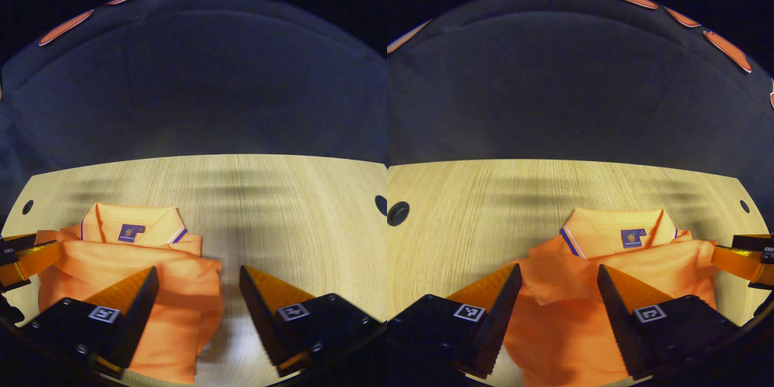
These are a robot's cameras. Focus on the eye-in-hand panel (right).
How far into the scene is pixel (604, 74), counting from the camera? (in metres) Tell me briefly.
Answer:
Roughly 0.185 m from the viewpoint.
depth from camera for the black cloth wall at (560, 97)
(in metres) Answer in a sentence.
Answer:
It's about 0.209 m away.
From where this photo was taken, how far away is pixel (626, 229)? (in metres) Answer in a sentence.
Answer:
That's 0.227 m.
